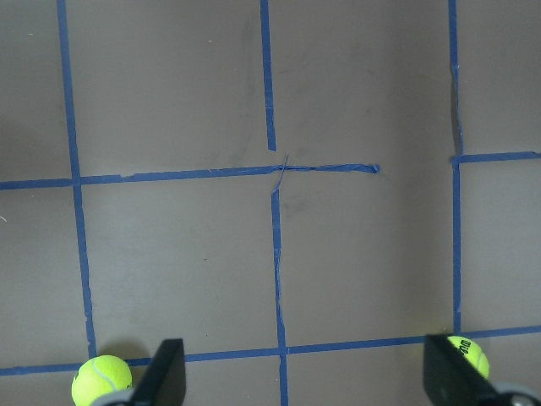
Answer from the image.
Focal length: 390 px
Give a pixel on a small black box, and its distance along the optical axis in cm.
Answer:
This photo doesn't show any small black box.
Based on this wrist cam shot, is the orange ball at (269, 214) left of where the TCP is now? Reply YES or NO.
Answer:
I'd need a view that shows the orange ball, and this one doesn't.
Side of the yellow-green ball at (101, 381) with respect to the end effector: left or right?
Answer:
Left.
